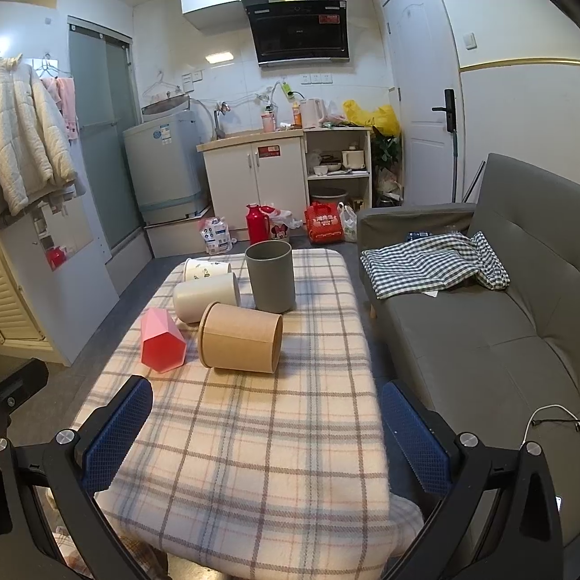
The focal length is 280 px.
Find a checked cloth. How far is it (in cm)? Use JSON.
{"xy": [435, 263], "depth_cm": 80.7}
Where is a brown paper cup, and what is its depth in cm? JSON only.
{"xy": [237, 339], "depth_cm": 31.3}
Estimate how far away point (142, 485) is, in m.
0.223
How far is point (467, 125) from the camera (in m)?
0.864
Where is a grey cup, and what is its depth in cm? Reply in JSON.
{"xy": [269, 260], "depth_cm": 39.0}
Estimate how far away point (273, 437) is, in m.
0.269
